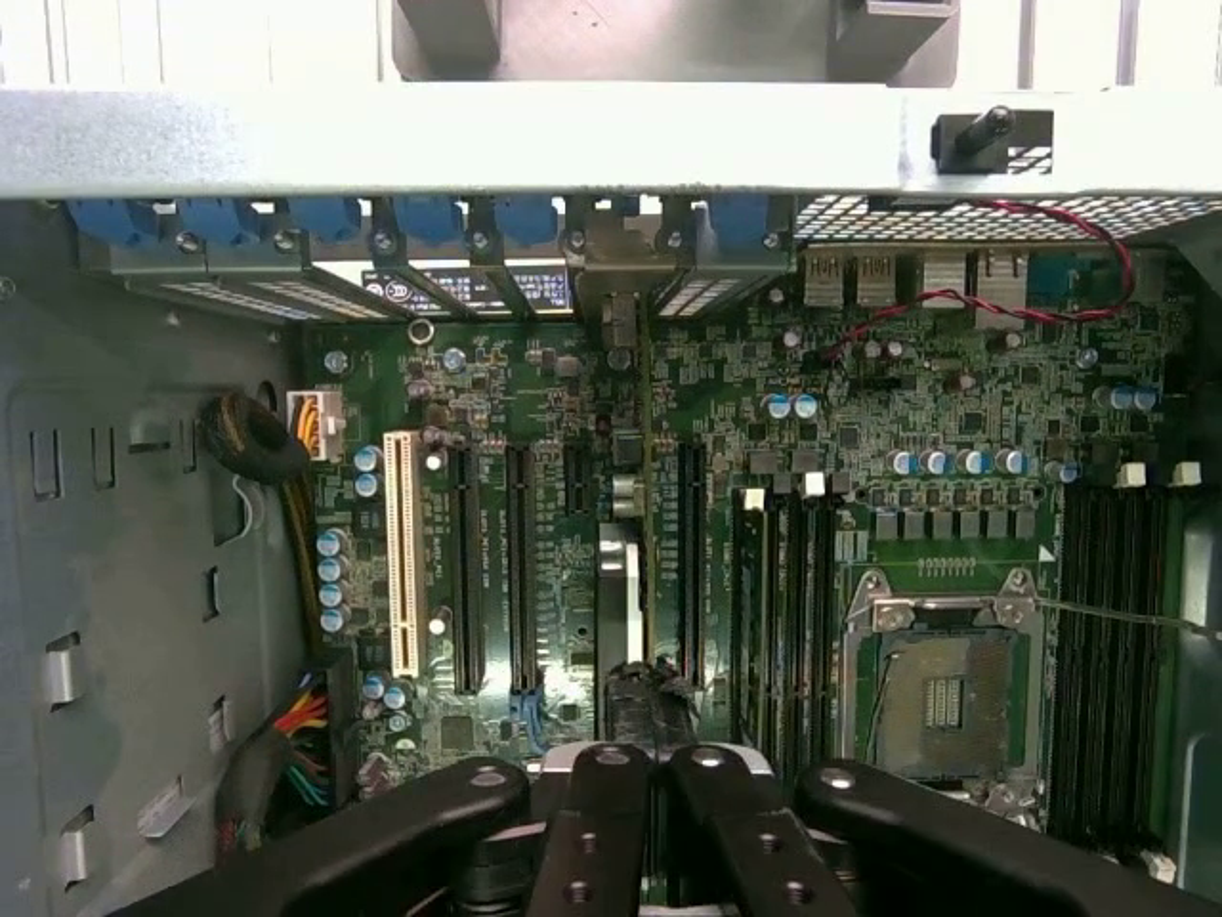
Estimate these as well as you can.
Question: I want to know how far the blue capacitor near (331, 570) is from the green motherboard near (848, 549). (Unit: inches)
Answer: 7.3

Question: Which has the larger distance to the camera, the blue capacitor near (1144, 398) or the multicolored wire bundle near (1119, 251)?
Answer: blue capacitor

